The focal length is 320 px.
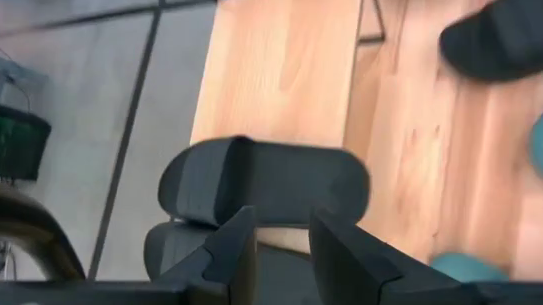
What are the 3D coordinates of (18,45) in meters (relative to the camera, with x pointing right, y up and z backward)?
(-2.373, 1.005, -2.922)

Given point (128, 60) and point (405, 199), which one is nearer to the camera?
point (405, 199)

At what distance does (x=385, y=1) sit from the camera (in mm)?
497

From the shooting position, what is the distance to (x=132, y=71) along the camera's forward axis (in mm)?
2076

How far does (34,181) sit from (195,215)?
2625mm

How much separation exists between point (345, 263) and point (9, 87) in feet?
10.752

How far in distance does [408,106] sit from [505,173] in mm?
137

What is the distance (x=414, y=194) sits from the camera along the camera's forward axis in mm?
418

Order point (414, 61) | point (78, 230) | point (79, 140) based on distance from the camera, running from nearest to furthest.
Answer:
point (414, 61), point (78, 230), point (79, 140)

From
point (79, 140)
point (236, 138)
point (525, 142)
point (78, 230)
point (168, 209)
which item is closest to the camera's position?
point (236, 138)

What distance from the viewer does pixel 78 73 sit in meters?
2.363

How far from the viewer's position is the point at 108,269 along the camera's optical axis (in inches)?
70.01

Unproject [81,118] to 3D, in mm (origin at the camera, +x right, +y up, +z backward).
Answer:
(-1342, 240, -2216)

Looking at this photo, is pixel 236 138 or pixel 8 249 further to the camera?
pixel 8 249

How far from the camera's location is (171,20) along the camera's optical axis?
6.608ft

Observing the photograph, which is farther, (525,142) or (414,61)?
(414,61)

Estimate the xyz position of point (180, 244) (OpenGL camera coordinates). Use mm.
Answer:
(-88, -89, -304)

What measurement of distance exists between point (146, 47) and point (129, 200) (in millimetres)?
983

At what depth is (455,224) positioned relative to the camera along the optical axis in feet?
1.283

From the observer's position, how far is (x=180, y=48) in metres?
1.921

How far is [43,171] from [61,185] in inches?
11.08

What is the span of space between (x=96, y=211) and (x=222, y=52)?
1884mm

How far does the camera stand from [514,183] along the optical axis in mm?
376
